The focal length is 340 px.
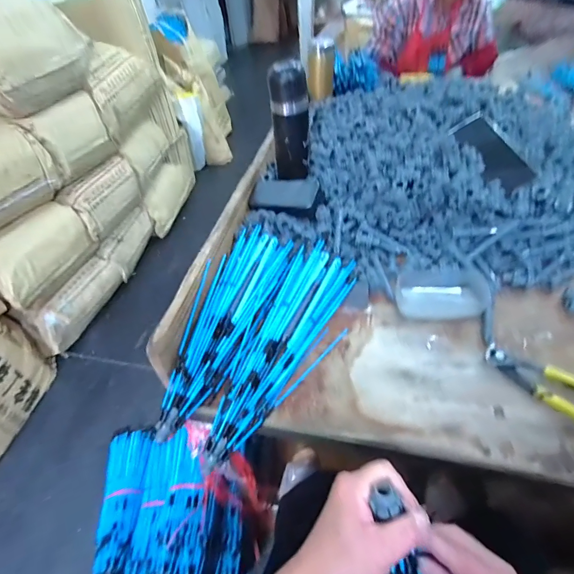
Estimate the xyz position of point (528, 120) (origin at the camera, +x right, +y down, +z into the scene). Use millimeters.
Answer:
(480, -331, 684)

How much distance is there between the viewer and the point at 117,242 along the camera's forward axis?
1.667 m

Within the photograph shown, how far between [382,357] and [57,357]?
1523 millimetres

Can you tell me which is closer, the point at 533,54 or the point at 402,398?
the point at 402,398

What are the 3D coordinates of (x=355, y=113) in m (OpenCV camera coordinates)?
(0.146, -0.371, 0.734)

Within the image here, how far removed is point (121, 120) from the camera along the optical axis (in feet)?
5.262

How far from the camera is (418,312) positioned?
49.3 centimetres

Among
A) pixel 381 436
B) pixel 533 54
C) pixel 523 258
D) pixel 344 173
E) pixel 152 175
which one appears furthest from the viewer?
pixel 152 175

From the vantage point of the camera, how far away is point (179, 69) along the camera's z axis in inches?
93.85

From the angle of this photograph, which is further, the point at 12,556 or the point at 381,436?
the point at 12,556

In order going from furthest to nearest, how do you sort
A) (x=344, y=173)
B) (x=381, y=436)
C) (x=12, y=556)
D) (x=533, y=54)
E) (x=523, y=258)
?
(x=533, y=54) > (x=12, y=556) > (x=344, y=173) > (x=523, y=258) > (x=381, y=436)

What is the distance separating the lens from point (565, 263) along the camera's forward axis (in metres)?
0.538

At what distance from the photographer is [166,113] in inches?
82.53

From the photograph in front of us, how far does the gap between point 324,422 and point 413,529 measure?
15.8 cm

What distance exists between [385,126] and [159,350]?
0.553 metres

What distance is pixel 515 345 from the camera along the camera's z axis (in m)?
0.451

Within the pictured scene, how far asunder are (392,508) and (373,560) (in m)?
0.037

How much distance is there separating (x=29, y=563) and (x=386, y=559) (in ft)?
4.654

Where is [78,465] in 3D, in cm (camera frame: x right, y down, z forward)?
(-77.2, 65.7, 127.0)

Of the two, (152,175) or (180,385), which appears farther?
(152,175)

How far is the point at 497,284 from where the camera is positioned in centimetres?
51.9

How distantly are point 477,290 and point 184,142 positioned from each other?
2266 millimetres

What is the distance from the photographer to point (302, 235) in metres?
0.585
